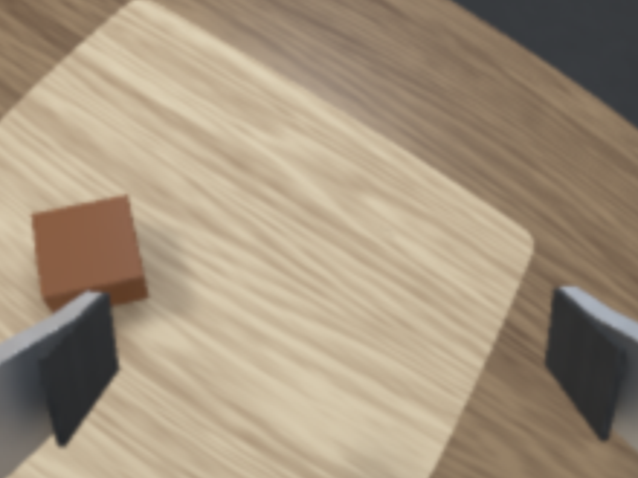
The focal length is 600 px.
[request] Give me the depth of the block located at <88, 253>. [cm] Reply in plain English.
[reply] From the lens, the block located at <88, 253> is about 22.8 cm away.
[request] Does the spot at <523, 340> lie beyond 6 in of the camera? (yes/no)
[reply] yes
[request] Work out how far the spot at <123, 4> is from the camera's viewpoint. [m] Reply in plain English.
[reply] In camera coordinates, the spot at <123, 4> has a depth of 0.318 m.
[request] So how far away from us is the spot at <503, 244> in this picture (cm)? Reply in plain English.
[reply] From the viewpoint of this photo, the spot at <503, 244> is 30.4 cm away.
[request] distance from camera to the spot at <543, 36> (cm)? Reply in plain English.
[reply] Seen from the camera, the spot at <543, 36> lies at a depth of 160.5 cm.
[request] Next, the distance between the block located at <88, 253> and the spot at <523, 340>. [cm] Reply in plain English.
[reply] The direct distance between the block located at <88, 253> and the spot at <523, 340> works out to 20.8 cm.
